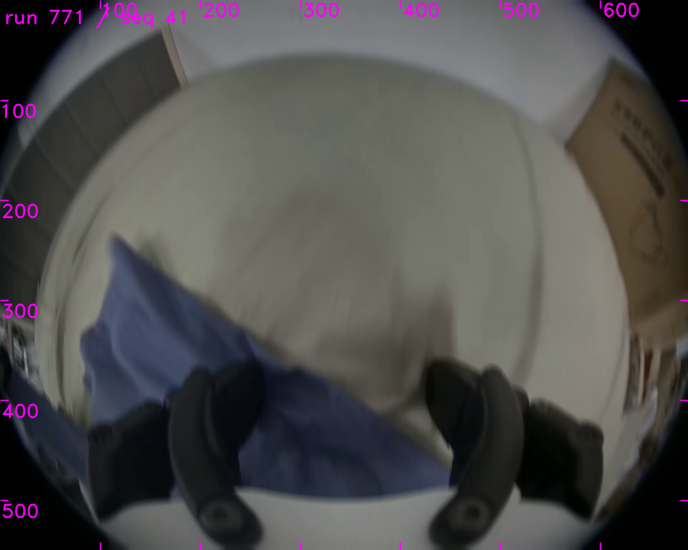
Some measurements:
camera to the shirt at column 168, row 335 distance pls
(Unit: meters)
0.078 m
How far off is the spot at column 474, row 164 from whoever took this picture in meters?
0.130 m
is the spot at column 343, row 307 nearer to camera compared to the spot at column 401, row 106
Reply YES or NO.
YES
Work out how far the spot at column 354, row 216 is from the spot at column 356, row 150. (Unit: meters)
0.060 m
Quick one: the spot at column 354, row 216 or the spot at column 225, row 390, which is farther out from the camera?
the spot at column 354, row 216
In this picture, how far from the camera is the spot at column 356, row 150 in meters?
0.125 m
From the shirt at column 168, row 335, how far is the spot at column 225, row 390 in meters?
0.051 m
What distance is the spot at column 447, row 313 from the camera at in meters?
0.087 m
